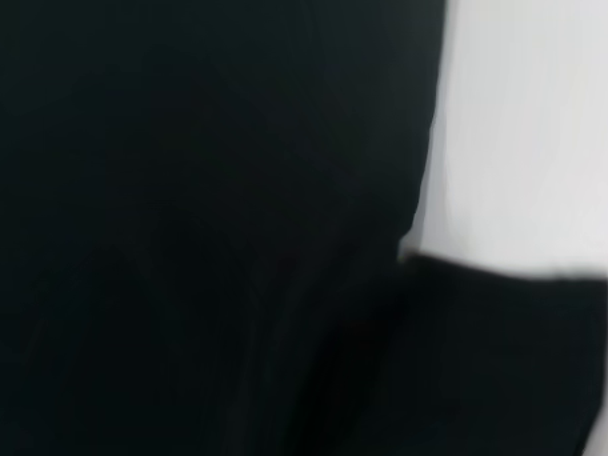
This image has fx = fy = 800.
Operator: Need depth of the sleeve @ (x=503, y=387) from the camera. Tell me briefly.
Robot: It's about 23.5 cm away.
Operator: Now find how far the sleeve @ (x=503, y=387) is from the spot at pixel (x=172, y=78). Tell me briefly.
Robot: Somewhere around 17.8 cm.
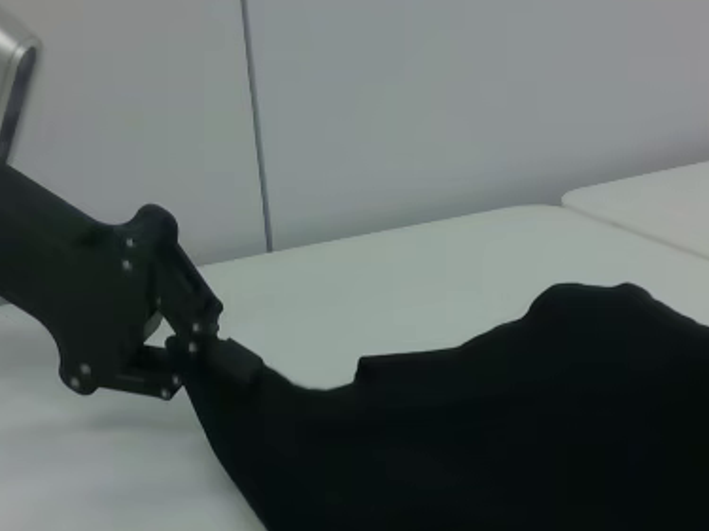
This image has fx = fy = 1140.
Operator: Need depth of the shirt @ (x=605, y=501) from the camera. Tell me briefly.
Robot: It's about 42.0 cm away.
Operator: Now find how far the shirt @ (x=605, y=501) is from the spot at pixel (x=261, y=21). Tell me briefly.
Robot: Somewhere around 43.0 cm.
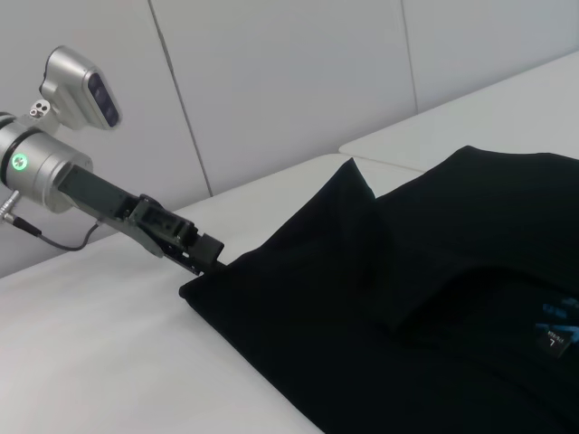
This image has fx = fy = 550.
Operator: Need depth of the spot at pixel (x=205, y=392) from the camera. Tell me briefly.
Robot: It's about 38.2 cm away.
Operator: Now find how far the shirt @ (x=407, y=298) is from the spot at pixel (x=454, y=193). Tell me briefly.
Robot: Somewhere around 21.0 cm.
